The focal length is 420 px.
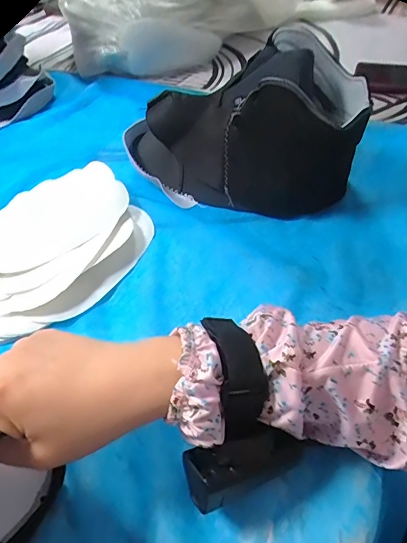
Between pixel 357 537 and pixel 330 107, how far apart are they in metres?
0.388

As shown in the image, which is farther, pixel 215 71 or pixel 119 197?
pixel 215 71

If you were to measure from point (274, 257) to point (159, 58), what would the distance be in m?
0.431

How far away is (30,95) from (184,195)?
1.114ft

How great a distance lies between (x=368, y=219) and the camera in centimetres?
43.4

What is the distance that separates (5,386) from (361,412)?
20.3cm

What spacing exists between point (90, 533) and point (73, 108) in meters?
0.572

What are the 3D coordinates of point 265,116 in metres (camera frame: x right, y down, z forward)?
(0.059, -0.149, 0.403)

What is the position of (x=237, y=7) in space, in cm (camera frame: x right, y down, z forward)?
(5.7, -43.6, 69.2)

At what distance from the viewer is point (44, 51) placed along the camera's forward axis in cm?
81.7

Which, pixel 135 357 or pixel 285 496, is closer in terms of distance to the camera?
pixel 135 357

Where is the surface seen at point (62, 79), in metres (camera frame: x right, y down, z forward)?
(-0.237, -0.324, 0.707)

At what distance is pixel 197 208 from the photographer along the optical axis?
0.472 meters

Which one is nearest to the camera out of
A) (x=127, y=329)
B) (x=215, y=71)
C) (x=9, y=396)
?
(x=9, y=396)

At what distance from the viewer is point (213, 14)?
2.234ft

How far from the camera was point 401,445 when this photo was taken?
10.30 inches

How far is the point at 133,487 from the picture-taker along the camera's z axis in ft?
0.924

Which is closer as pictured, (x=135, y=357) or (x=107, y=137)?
(x=135, y=357)

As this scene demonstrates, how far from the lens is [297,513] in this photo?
0.270 metres

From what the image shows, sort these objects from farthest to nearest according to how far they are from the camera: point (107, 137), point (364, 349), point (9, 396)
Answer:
point (107, 137) > point (364, 349) > point (9, 396)

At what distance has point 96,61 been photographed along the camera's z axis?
0.686m

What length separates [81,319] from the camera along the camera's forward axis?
0.382m

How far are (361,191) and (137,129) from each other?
0.268 meters
